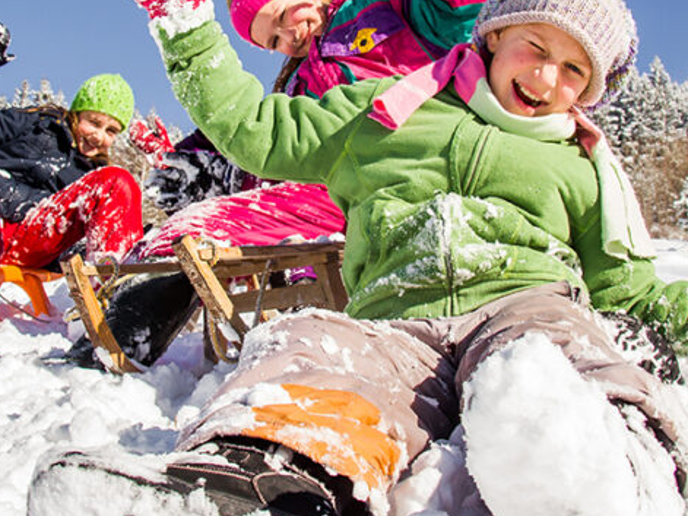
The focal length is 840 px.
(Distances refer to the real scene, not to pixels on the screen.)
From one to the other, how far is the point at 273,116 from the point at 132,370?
131 cm

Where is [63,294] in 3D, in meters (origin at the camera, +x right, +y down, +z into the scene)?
(-1.76, 0.23, 5.16)

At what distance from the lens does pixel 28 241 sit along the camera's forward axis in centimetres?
387

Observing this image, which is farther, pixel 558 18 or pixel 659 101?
pixel 659 101

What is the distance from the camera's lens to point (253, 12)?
3171 mm

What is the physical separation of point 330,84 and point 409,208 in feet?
3.90

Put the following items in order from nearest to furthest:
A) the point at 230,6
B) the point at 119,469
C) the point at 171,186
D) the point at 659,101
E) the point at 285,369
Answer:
the point at 119,469, the point at 285,369, the point at 230,6, the point at 171,186, the point at 659,101

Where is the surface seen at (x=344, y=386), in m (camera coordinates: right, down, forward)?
(0.00, 0.21, 1.35)

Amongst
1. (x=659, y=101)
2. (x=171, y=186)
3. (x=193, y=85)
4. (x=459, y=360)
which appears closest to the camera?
(x=459, y=360)

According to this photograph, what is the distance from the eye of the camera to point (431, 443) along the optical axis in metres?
1.44

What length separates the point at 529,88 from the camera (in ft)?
6.47

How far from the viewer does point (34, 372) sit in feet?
8.85

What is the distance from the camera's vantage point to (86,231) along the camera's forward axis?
152 inches

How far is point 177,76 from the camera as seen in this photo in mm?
2004

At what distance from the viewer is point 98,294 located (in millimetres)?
3341

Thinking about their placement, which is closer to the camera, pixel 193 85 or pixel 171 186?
pixel 193 85

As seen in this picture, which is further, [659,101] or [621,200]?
[659,101]

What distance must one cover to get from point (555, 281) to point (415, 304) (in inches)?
11.8

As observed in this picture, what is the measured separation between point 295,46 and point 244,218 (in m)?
0.70

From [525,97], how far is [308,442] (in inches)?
45.4

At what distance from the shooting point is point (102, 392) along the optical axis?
95.7 inches

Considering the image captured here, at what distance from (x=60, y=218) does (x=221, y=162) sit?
80cm

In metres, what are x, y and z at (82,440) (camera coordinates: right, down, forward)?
(-0.61, 0.43, 1.94)
